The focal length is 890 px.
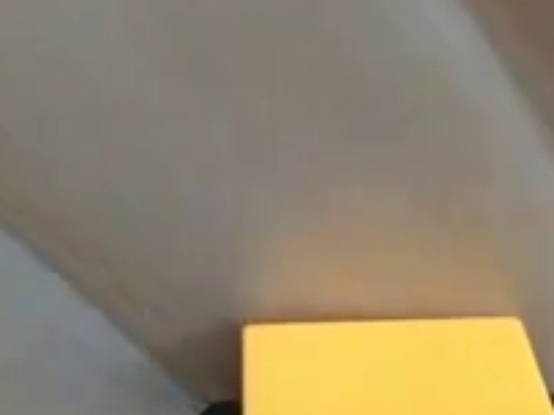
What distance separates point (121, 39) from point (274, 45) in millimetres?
14

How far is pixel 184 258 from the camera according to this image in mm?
97

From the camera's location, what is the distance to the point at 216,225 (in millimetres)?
95

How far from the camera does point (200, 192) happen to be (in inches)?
3.64

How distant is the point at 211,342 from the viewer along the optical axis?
0.104 meters

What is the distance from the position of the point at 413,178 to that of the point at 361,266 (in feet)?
0.040

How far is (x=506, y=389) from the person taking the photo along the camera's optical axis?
0.090 m

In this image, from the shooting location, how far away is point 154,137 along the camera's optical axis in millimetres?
89

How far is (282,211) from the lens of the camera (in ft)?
0.307

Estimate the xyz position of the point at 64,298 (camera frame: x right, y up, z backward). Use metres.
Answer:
(-0.024, -0.011, -0.101)

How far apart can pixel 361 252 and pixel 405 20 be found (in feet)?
0.086

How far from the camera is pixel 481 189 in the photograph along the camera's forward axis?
9.1 cm

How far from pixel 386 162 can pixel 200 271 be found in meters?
0.024

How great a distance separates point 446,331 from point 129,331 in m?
0.037

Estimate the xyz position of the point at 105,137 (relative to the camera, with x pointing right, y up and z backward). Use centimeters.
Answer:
(-1.7, 0.7, -8.9)

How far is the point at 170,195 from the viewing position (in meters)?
0.093

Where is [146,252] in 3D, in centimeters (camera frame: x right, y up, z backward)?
(-1.4, -0.5, -9.7)
